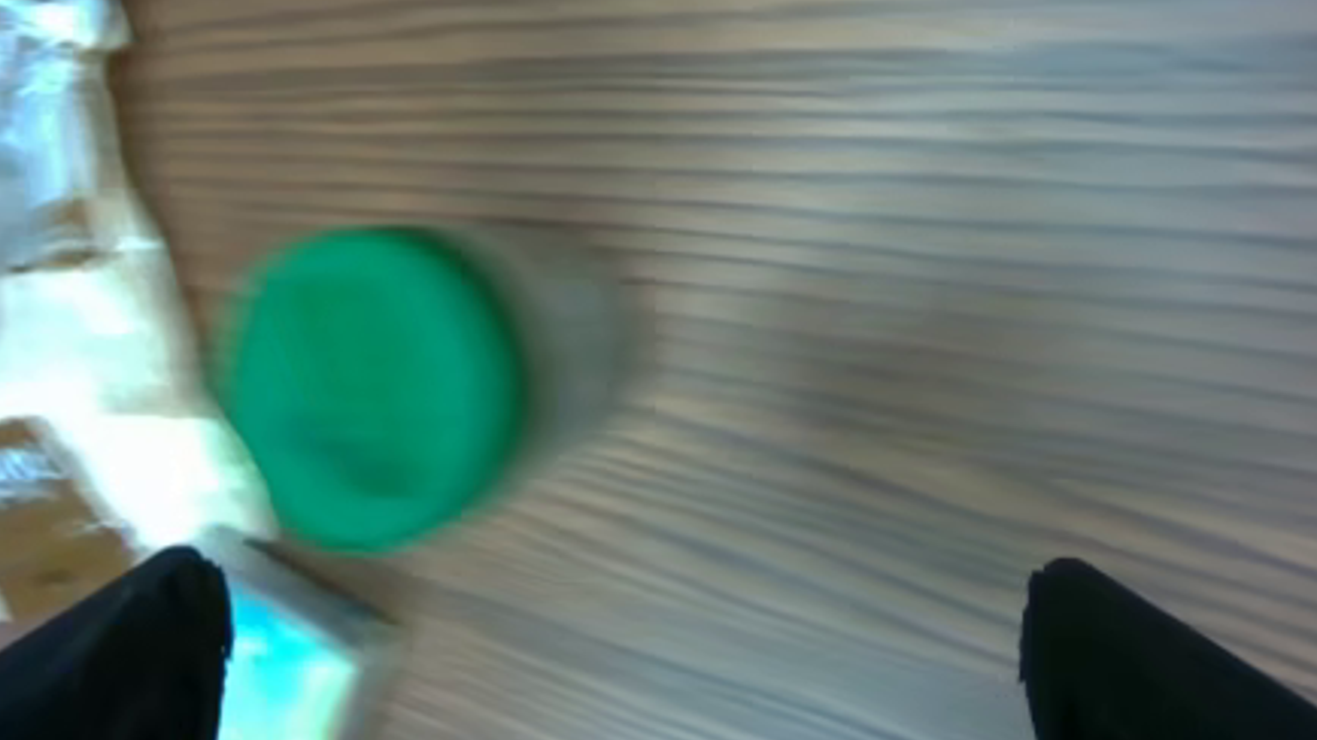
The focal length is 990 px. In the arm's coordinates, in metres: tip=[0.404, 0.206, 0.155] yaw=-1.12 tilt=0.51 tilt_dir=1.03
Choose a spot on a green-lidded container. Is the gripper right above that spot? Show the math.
Green-lidded container: at (429, 341)
Going straight down, the gripper lands at: (836, 379)
Error right in the image ≈ -0.068 m
Error up in the image ≈ 0.016 m
Image right, in the arm's axes = (cos(yaw), sin(yaw)) = (cos(-1.12), sin(-1.12)) = (0.436, -0.900)
Image up, in the arm's axes = (-sin(yaw), cos(yaw)) = (0.900, 0.436)
Move = error right × image right + error up × image up = -0.068 × (0.436, -0.900) + 0.016 × (0.900, 0.436) = (-0.015, 0.068) m
Goal = tip + move = (0.404, 0.206) + (-0.015, 0.068) = (0.389, 0.274) m
Distance to move = √((-0.015)² + 0.068²) = 0.070 m
Lined up (within 0.02 m)? 0.070 ≥ 0.02, so no
